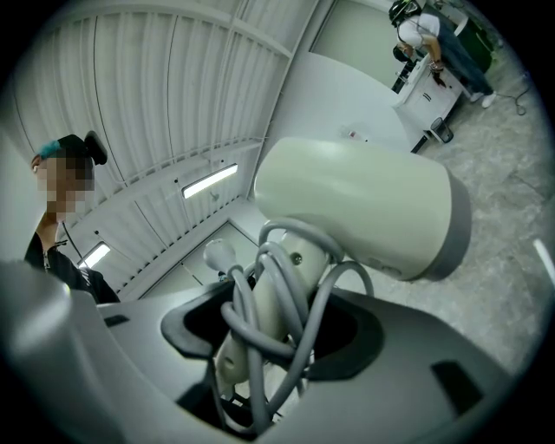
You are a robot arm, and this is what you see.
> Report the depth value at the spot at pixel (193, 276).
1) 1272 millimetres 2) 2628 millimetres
2)
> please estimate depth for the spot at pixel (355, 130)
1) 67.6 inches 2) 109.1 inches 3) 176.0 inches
1)
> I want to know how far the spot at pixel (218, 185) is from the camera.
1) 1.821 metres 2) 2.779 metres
2)
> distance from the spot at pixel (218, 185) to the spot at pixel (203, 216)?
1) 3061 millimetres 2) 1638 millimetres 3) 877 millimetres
3)
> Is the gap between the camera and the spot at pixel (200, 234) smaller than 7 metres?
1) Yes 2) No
1)
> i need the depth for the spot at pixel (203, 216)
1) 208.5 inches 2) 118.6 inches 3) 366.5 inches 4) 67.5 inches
2)
